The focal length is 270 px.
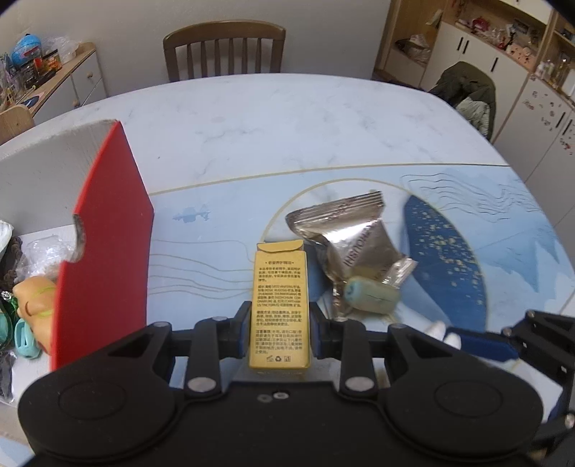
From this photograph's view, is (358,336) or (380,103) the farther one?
(380,103)

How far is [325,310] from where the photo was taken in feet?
0.665

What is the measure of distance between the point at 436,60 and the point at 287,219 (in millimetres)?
2588

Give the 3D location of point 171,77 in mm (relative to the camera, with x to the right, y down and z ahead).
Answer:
(-407, -614, 783)

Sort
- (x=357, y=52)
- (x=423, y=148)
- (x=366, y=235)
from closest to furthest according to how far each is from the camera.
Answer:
(x=366, y=235) → (x=423, y=148) → (x=357, y=52)

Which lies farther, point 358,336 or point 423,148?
point 423,148

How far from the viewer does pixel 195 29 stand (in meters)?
0.667

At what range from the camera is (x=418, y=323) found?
0.658 feet

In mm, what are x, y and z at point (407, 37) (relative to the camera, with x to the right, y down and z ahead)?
(1292, -2137, 1900)

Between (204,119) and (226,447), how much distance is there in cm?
37.4

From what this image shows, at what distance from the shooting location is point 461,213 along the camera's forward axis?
0.921ft

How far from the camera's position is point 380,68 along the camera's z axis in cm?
234.5

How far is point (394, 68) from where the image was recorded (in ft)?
7.253

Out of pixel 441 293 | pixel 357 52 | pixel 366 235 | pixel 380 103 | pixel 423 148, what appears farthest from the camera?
pixel 357 52

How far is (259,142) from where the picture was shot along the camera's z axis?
1.017ft

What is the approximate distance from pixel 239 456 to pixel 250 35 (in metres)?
1.056

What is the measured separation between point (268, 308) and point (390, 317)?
11.8cm

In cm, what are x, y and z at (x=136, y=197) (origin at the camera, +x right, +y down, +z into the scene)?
(-11.7, -3.9, 19.1)

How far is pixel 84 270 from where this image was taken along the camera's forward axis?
106 millimetres

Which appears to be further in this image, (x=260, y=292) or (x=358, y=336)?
(x=260, y=292)

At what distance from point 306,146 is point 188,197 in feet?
0.508

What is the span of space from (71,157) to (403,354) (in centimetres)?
25.3

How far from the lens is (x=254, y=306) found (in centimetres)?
13.9
